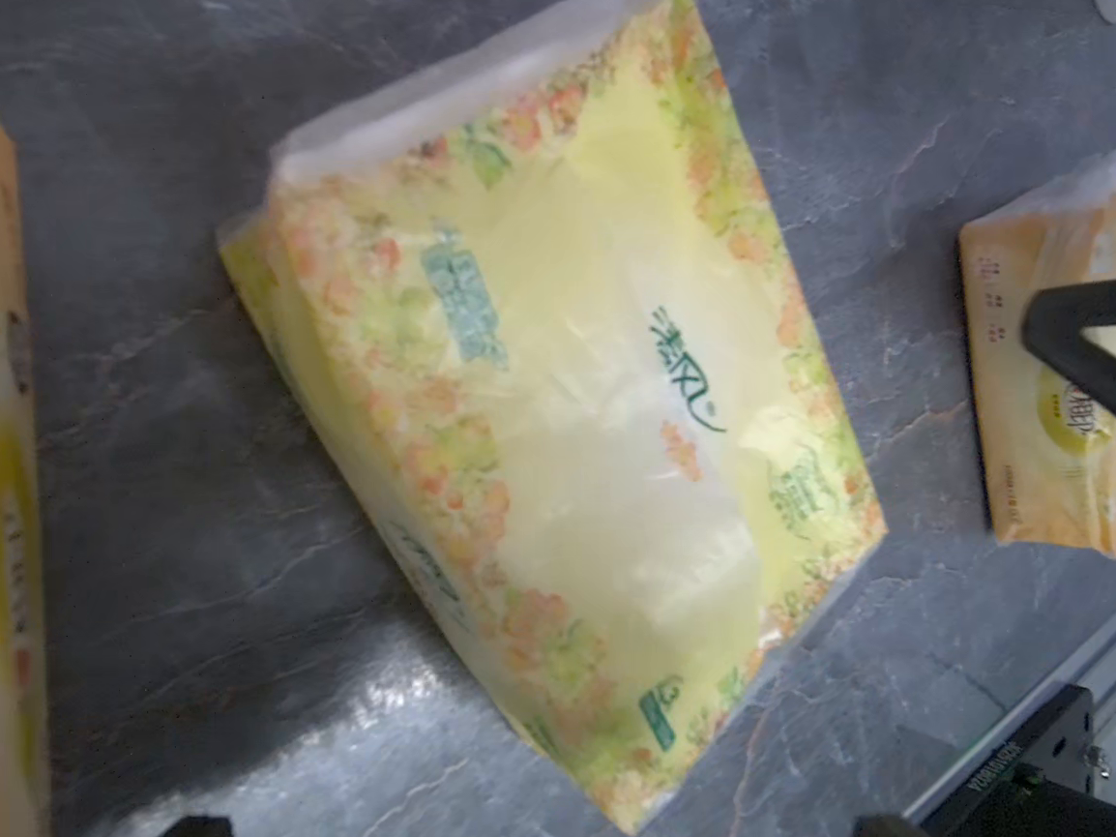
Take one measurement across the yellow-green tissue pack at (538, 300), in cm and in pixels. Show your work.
Real size ≈ 12.6 cm
Endpoints: (429, 68), (732, 710)
Size in the image = √((732 − 429)² + (710 − 68)²) = 710 px
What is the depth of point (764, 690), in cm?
21.0
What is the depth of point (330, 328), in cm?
9.0
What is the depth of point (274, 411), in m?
0.13
